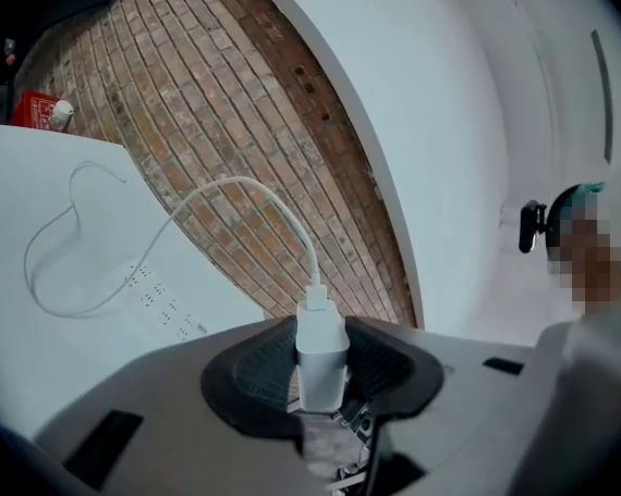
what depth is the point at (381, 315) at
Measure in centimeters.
100.7cm
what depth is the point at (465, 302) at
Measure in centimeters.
134.6cm
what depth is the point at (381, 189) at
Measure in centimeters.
59.2cm
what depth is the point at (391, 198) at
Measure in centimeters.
57.0cm
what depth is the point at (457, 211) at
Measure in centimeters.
69.1cm
